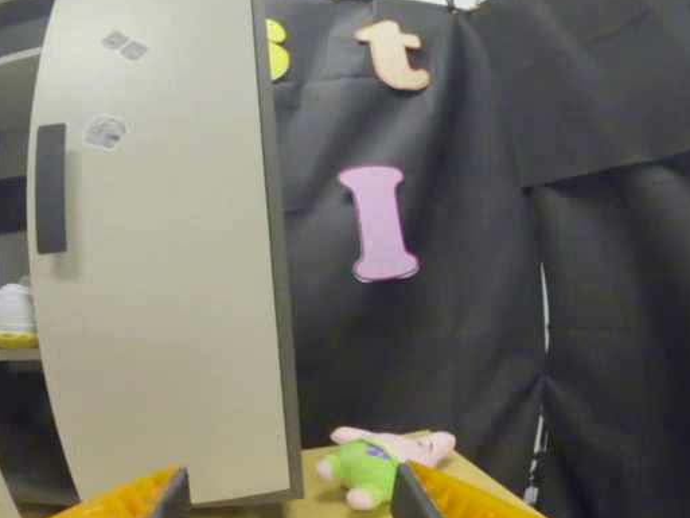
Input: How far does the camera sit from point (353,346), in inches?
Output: 38.5 in.
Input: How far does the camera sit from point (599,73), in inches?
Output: 31.5 in.
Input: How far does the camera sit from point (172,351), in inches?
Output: 15.7 in.
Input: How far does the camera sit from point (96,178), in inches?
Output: 14.7 in.
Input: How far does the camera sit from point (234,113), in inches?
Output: 17.1 in.
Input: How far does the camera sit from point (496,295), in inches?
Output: 42.2 in.
